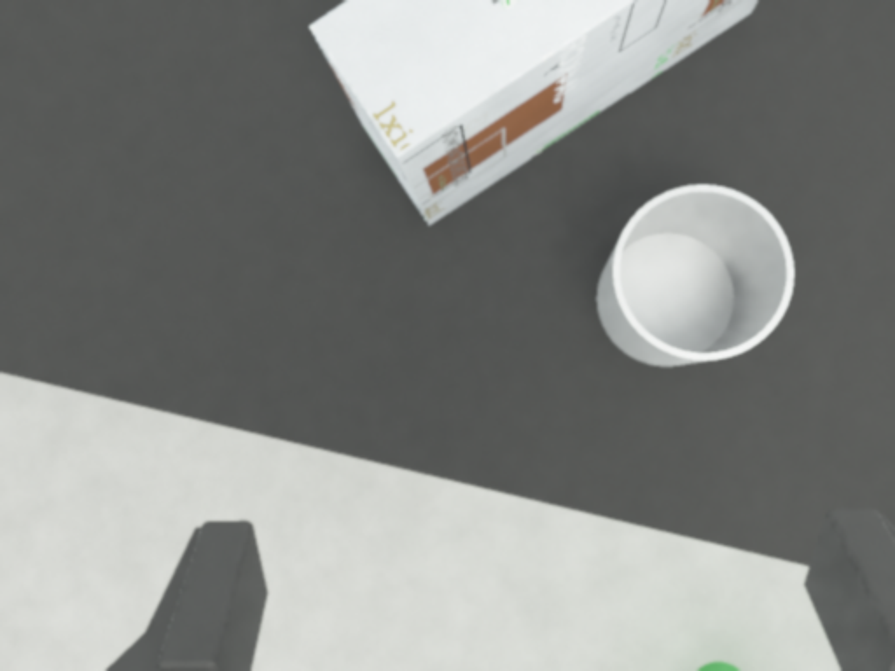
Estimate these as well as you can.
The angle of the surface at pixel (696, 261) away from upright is 90 degrees.
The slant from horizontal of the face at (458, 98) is 1 degree.
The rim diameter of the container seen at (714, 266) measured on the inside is 56 mm.
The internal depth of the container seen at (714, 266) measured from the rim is 66 mm.
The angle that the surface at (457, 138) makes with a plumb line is 0 degrees.
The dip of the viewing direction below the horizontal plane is 83 degrees.
